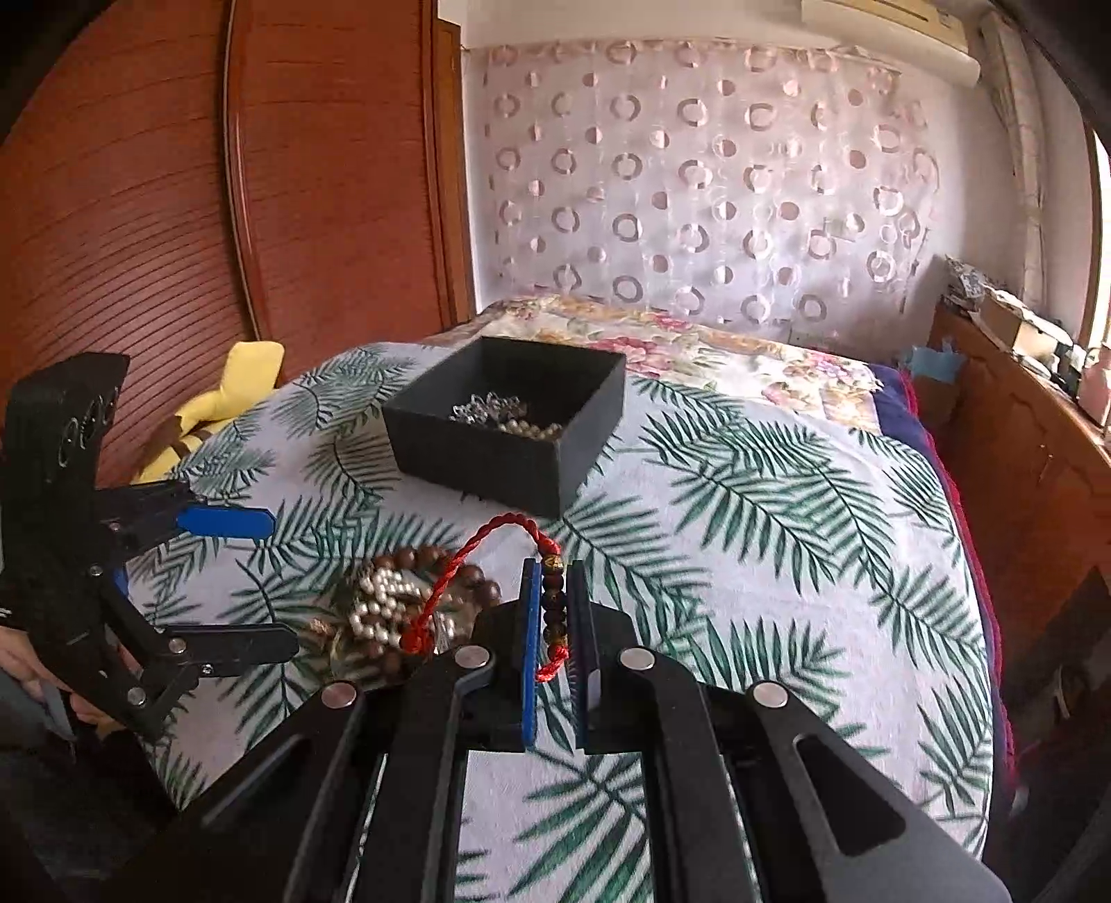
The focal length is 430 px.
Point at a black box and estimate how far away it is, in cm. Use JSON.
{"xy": [573, 387], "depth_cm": 32.7}
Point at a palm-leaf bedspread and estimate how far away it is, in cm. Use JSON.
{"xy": [762, 540], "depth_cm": 22.9}
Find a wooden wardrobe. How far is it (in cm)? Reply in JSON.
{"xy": [295, 183], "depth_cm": 71.2}
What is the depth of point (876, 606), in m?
0.18
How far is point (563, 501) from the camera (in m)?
0.25
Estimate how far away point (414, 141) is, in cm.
98.5
